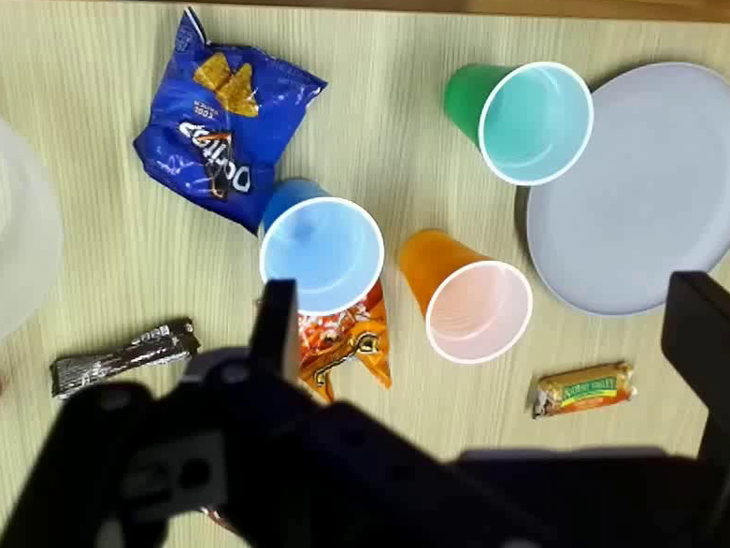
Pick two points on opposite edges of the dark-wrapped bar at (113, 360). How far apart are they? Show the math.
Actual size: about 12.4 cm
Endpoints: (52, 380), (194, 334)
Apparent size = sqrt((194 - 52)^2 + (380 - 334)^2) = 149 px
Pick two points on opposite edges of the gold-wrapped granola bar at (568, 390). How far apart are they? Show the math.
Actual size: about 11.9 cm
Endpoints: (529, 398), (630, 380)
Apparent size = sqrt((630 - 529)^2 + (398 - 380)^2) = 103 px
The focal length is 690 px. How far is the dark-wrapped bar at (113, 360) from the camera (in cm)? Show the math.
Distance from the camera = focal length * actual size / apparent size = 690 * 12.4 / 149 = 57.4 cm
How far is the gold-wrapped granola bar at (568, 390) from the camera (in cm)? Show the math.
Distance from the camera = focal length * actual size / apparent size = 690 * 11.9 / 103 = 79.7 cm
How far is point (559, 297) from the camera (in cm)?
69.3
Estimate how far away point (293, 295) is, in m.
0.149
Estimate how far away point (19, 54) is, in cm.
51.2
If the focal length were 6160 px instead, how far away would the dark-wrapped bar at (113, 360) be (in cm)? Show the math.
Distance from the camera = focal length * actual size / apparent size = 6160 * 12.4 / 149 = 512.6 cm
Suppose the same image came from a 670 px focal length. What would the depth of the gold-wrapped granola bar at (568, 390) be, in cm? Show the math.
Distance from the camera = focal length * actual size / apparent size = 670 * 11.9 / 103 = 77.4 cm
